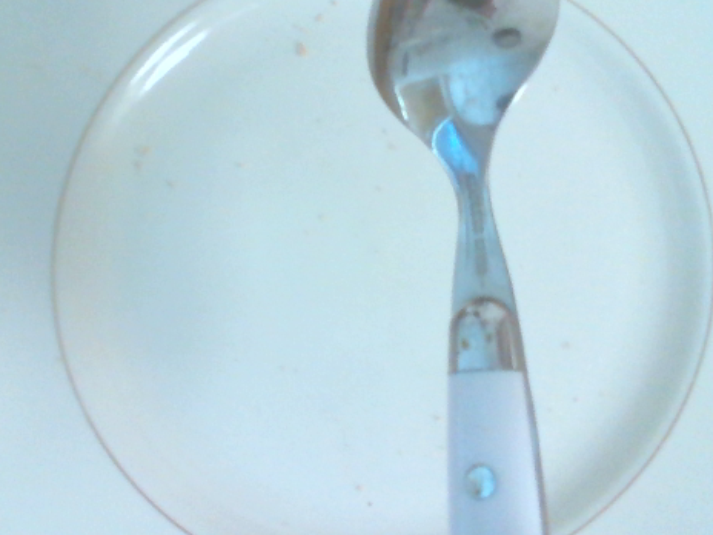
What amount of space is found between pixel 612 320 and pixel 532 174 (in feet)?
0.148

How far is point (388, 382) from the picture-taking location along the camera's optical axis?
0.833 feet

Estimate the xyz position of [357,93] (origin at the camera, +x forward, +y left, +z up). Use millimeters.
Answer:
(257, 0, 48)

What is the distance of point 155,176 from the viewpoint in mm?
254

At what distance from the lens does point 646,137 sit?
26.1cm

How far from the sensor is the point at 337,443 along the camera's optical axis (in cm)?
25.2

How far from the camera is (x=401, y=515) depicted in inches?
9.92

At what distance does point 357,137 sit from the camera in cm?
25.6

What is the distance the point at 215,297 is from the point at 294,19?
3.17 inches

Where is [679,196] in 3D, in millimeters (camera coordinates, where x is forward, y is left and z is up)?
(261, -88, 20)

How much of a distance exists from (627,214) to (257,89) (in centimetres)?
10.7

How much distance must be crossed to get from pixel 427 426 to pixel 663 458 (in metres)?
0.061

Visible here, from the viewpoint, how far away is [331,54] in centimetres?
25.9

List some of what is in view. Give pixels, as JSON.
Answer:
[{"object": "spoon", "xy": [474, 17]}]

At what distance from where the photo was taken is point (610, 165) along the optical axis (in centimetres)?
26.1
